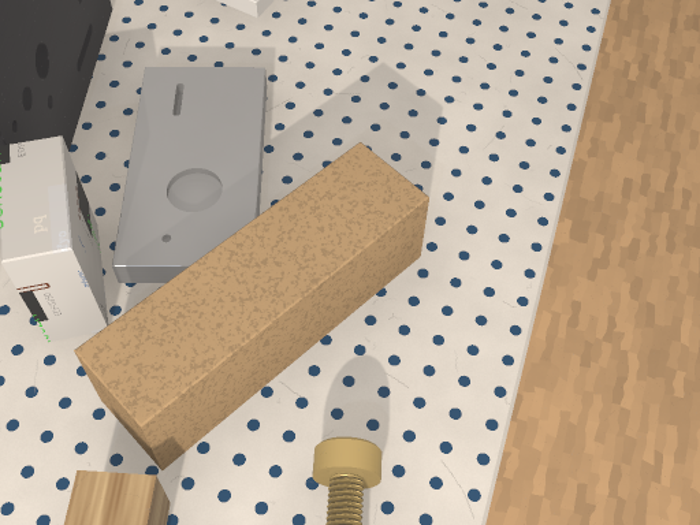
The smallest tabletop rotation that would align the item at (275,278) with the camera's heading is 45 deg.
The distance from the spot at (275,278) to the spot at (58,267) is 0.096 meters.
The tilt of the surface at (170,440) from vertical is 0 deg.
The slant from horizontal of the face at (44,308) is 90 deg.
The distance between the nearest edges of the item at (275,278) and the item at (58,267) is 0.029 meters.
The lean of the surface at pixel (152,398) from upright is 90 deg.
